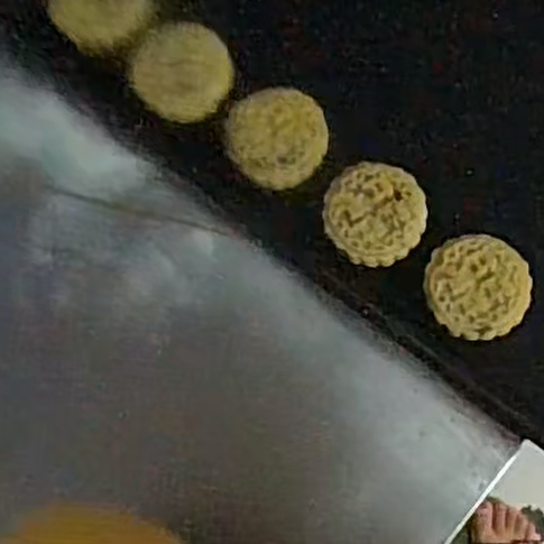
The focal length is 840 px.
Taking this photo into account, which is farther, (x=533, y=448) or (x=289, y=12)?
(x=289, y=12)

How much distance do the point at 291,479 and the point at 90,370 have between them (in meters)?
0.163

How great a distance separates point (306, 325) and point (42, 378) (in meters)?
0.189

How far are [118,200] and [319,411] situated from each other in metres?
0.212

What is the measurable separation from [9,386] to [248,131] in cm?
24.3

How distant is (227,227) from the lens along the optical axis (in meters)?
0.623

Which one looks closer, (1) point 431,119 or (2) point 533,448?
(2) point 533,448

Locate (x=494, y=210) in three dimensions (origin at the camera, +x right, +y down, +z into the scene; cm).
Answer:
(15.7, -4.4, 58.2)

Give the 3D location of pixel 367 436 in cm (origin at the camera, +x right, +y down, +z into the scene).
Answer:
(6.8, 11.7, 59.0)

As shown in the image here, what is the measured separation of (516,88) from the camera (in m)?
0.590

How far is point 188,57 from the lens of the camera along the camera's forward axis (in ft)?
1.946

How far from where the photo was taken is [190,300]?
624 mm

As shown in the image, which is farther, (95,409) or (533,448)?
(95,409)

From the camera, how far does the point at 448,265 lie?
1.747ft

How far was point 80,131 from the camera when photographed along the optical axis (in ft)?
2.109

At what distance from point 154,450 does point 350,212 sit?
22.1 centimetres

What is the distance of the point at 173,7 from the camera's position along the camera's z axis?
0.605 m

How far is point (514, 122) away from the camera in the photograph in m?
0.586

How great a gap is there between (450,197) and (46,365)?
1.016 feet

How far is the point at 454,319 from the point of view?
525mm

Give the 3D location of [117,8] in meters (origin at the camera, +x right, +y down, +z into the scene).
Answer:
(-0.104, -0.180, 0.606)
